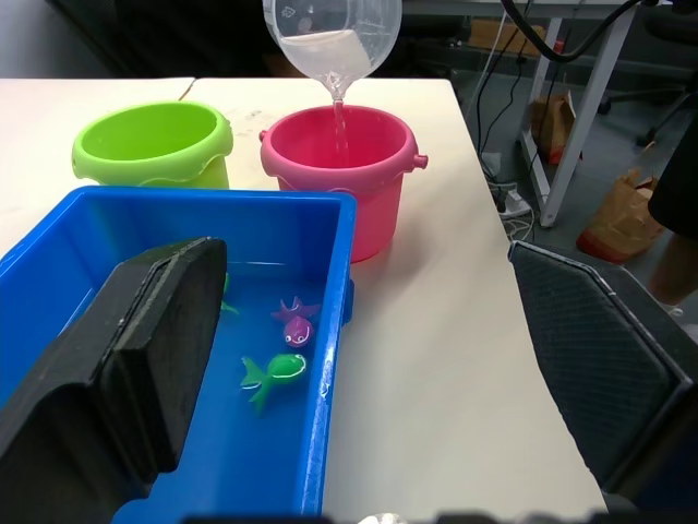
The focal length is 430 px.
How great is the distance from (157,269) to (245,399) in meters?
0.189

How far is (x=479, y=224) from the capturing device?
0.392 meters

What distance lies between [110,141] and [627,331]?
39.0 centimetres

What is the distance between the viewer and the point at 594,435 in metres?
0.071

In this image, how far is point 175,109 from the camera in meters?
0.376

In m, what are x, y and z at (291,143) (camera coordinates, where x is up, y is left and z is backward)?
(0.094, 0.046, -0.345)

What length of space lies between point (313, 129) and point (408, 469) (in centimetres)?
26.5

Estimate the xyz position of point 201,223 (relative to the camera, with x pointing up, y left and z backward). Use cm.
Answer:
(2.6, 10.1, -29.4)

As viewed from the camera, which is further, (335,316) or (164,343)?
(335,316)

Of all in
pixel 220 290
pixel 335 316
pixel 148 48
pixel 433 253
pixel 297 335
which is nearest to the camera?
pixel 220 290

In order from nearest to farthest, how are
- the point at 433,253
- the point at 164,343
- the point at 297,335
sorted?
1. the point at 164,343
2. the point at 297,335
3. the point at 433,253

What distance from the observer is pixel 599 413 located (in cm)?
7.0

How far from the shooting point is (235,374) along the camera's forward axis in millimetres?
254

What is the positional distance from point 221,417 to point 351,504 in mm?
82

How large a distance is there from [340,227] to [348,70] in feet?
0.459

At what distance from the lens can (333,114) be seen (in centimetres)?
36.2

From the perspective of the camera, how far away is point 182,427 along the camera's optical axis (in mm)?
73

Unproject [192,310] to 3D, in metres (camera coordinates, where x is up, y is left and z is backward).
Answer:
(-0.009, 0.028, -0.076)

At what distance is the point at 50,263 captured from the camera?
0.265 metres

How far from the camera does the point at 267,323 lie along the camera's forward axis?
11.26 inches

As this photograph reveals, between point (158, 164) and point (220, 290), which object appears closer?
point (220, 290)

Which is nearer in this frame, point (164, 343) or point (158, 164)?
point (164, 343)

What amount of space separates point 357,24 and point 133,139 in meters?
0.211
